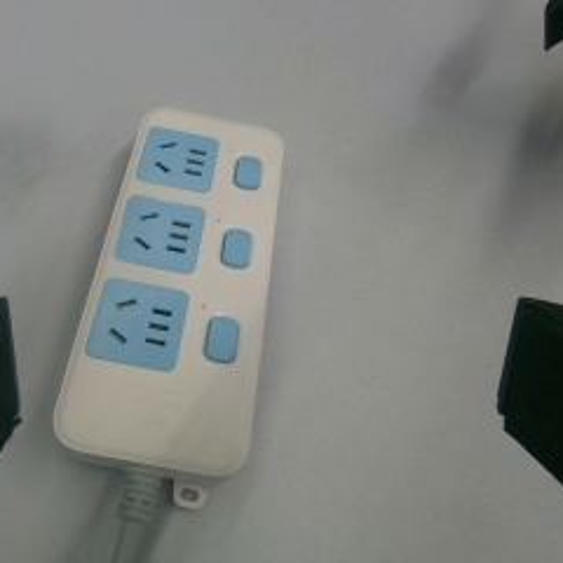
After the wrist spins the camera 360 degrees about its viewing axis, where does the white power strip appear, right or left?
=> Left
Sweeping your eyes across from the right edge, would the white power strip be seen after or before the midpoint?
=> After
